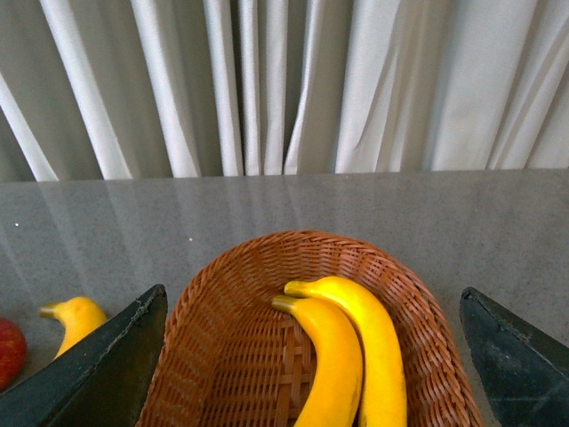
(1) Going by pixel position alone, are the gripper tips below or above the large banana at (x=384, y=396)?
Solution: Above.
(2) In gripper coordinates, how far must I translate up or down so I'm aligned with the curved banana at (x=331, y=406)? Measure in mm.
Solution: 168 millimeters down.
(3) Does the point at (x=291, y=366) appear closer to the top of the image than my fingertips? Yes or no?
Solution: No.
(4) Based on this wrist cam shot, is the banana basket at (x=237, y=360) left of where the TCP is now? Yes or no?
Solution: Yes.
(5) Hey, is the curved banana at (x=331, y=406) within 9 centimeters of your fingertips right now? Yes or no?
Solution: No.
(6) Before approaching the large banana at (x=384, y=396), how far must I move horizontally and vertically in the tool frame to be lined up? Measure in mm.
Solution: 65 millimeters to the right / 172 millimeters down.
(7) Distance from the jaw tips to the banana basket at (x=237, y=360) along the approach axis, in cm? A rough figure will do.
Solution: 14 centimeters.
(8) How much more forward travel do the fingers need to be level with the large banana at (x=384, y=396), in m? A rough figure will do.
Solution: 0.08 meters.
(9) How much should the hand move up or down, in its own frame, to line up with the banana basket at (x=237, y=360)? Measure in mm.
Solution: 214 millimeters down.
